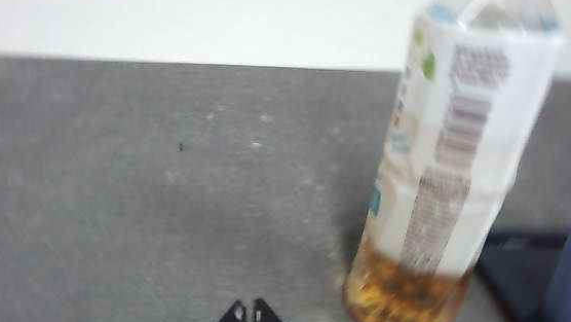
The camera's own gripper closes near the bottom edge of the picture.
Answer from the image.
### From fingertips to the pale bottle at x=447, y=161, what's the distance?
127 mm

